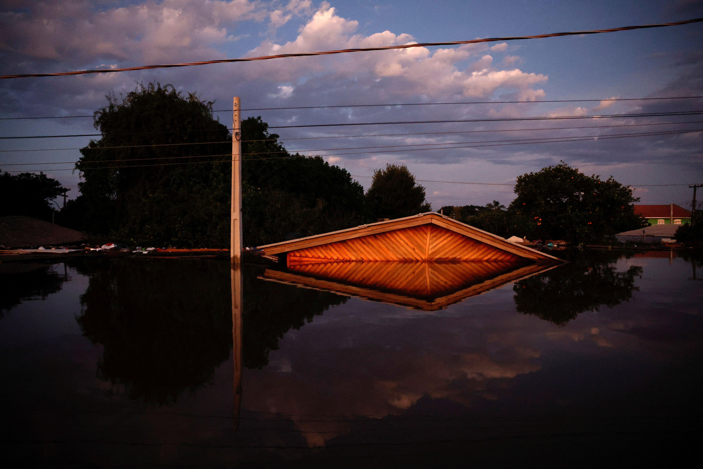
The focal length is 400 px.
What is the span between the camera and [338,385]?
4.28m

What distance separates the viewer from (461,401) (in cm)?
388

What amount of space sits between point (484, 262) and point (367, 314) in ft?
34.8

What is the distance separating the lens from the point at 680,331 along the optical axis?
21.3ft

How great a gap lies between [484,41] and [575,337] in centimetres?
646

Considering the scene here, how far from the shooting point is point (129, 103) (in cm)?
3159

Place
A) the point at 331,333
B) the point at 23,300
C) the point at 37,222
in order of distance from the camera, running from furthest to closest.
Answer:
the point at 37,222
the point at 23,300
the point at 331,333

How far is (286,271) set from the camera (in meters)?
14.4

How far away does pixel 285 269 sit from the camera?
1498 centimetres

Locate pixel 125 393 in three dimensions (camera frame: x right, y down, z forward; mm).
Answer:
(-2309, 1617, 4129)

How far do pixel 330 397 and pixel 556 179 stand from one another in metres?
34.1

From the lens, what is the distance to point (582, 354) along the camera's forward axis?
17.3ft

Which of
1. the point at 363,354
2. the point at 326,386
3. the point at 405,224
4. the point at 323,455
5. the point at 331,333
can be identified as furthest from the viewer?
the point at 405,224

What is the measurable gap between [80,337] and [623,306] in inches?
395

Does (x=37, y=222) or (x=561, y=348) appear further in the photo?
(x=37, y=222)

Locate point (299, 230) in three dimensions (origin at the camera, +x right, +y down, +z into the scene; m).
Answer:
(-3.19, -0.22, 24.81)

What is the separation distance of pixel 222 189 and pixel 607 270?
22321 millimetres

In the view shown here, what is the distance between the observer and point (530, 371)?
4.68 metres

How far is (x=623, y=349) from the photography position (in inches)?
217

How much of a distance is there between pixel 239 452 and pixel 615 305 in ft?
27.5

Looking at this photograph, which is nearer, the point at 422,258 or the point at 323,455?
the point at 323,455

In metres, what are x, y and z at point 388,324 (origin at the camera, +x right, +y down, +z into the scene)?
(0.62, 1.52, 6.88)

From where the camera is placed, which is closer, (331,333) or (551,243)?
(331,333)
